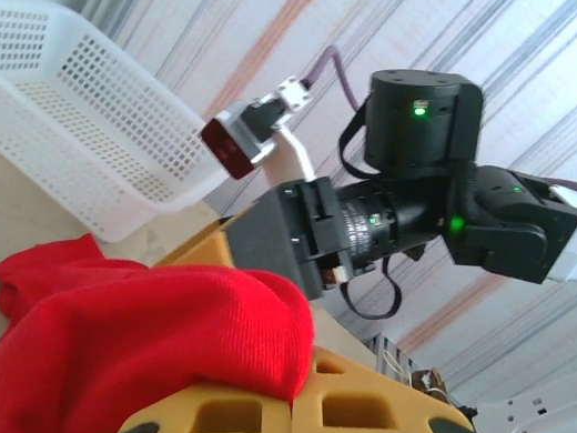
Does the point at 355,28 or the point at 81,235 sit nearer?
the point at 81,235

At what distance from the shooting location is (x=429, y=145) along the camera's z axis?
10.46 inches

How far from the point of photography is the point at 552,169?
635mm

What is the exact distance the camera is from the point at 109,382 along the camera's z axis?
84 mm

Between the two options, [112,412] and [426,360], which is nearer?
[112,412]

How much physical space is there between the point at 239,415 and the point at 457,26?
2.172ft

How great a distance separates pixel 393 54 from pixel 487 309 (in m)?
0.44

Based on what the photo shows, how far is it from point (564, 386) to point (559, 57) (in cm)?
43.6

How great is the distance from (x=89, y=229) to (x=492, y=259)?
421 millimetres

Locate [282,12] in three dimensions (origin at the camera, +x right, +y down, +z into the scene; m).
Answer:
(-0.009, -0.312, 0.656)

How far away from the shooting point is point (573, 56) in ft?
1.92

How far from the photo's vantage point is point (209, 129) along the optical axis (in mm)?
272

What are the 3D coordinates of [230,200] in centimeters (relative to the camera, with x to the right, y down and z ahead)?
(-10.4, -2.9, 77.3)

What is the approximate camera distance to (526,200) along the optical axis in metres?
0.28

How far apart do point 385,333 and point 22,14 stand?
74.2 cm

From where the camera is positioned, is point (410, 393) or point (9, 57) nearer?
point (410, 393)

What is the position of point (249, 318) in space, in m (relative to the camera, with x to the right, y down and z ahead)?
(-0.007, 0.018, 0.075)

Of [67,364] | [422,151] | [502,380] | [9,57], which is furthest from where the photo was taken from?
[502,380]

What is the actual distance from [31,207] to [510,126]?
64.0 cm

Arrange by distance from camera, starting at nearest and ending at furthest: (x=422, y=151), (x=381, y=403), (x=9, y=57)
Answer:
(x=381, y=403) < (x=422, y=151) < (x=9, y=57)

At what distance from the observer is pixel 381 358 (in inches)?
28.54

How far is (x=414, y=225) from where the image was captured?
0.950 feet

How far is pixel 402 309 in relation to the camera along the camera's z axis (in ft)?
2.50
